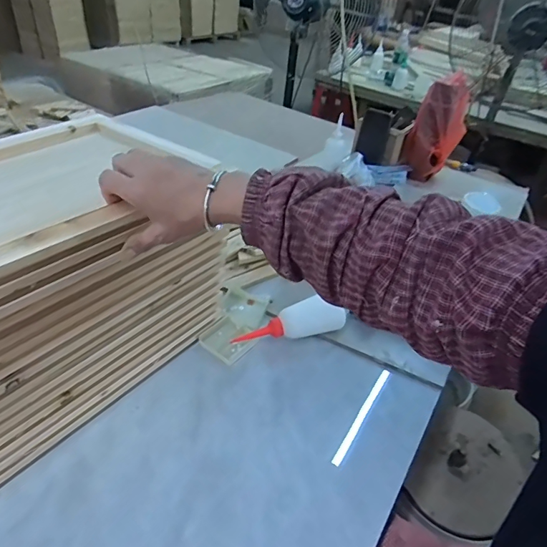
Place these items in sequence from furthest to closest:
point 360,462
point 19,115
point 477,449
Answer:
point 19,115, point 477,449, point 360,462

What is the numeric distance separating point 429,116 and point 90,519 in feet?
3.64

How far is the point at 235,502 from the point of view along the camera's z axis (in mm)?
469

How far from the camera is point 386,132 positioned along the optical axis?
3.785 ft

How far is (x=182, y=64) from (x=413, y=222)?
2.60 m

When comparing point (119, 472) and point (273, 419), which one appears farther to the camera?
point (273, 419)

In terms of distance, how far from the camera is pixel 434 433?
3.468 ft

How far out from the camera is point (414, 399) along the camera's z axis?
598 millimetres

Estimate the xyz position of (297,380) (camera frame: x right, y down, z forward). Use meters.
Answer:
(0.035, 0.158, 0.629)

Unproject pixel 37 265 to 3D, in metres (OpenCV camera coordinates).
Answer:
(-0.199, -0.007, 0.358)

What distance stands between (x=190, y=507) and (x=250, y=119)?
153.4 centimetres

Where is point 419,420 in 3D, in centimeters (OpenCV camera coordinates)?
(19.7, 19.9, 57.5)

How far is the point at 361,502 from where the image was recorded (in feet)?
1.59

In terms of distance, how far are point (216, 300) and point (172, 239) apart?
0.27 m

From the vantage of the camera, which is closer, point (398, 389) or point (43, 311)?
point (43, 311)

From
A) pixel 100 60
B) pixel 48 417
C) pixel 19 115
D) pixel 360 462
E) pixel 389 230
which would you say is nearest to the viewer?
pixel 389 230

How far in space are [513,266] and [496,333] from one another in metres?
0.04

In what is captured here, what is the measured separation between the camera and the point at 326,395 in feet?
2.02

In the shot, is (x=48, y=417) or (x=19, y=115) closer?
(x=48, y=417)

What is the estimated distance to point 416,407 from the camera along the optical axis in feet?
1.93

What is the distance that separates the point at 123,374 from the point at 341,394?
305mm

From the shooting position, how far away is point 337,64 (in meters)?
1.96

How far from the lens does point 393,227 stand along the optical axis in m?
0.31
